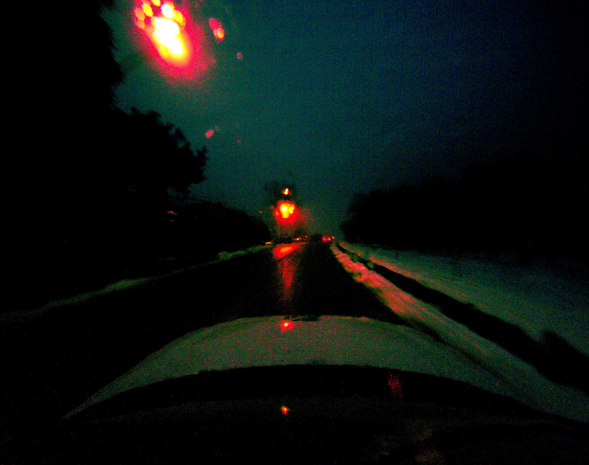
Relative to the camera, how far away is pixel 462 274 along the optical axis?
6.56 m

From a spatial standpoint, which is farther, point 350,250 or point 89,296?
point 350,250

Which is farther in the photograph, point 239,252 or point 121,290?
point 239,252

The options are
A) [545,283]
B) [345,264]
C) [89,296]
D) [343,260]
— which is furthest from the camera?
[343,260]

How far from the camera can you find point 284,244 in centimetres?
3722

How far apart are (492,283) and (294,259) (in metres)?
9.32

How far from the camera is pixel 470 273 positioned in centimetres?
738

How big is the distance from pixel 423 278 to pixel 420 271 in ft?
2.53

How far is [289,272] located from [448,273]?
17.4 feet

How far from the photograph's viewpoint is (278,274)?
8256 millimetres

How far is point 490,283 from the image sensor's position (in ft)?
17.3

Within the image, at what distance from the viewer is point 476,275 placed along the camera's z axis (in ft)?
21.9

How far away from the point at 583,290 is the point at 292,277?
311 inches

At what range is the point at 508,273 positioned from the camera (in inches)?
344

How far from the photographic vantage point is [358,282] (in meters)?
6.73

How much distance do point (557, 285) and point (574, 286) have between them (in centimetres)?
69

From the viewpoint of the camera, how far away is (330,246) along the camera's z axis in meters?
24.7

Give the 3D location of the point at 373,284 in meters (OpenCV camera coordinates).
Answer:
(2.01, 1.41, 5.92)

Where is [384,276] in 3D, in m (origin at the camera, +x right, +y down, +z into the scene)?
(2.67, 1.38, 6.86)

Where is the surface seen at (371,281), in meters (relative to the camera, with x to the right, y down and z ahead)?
(2.01, 1.38, 6.12)

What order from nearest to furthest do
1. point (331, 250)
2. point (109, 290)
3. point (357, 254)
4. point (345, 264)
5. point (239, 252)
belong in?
point (109, 290), point (345, 264), point (357, 254), point (239, 252), point (331, 250)

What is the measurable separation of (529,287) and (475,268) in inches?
187

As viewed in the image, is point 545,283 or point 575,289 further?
point 545,283
